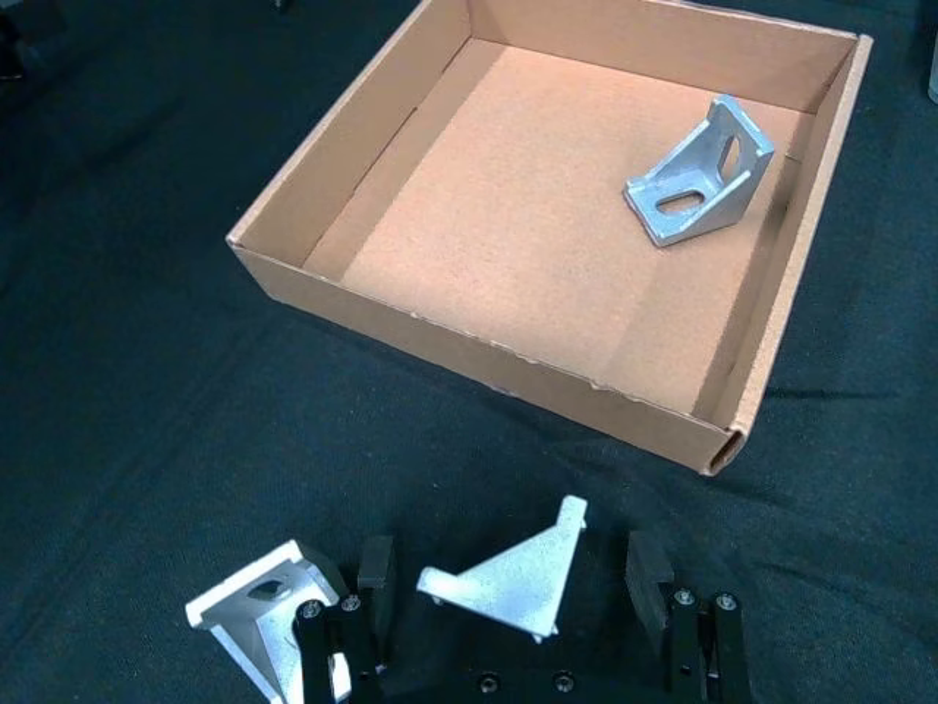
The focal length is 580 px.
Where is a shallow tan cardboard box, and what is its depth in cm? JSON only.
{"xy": [447, 219], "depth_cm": 26.9}
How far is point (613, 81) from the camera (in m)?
0.303
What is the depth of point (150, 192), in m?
0.298
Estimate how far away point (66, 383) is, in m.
0.247
